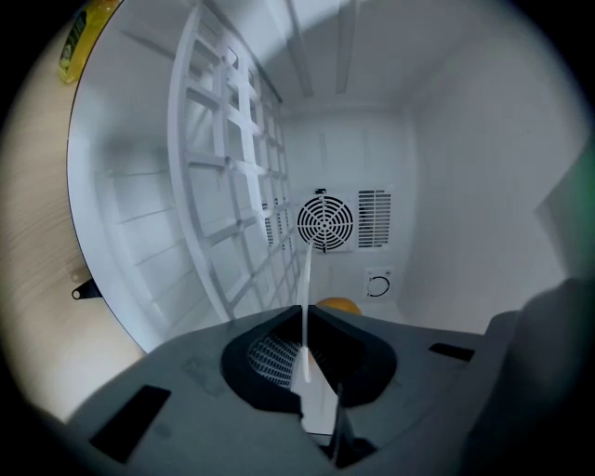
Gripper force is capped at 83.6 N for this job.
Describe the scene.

The camera looks into a white, fridge-like compartment with a round grille and slotted vents on its back wall. A white grid rack stands along the left side, and a rounded orange object is partly hidden behind the gripper. Outside on the left is a light wood-look surface with a yellow item near the top.

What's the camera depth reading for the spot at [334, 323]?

About 3.0 inches from the camera.

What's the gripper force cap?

83.6 N

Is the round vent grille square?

No, it's round.

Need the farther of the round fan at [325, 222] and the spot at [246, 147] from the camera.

The round fan at [325, 222] sits farther back.

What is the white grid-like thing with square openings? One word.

Rack

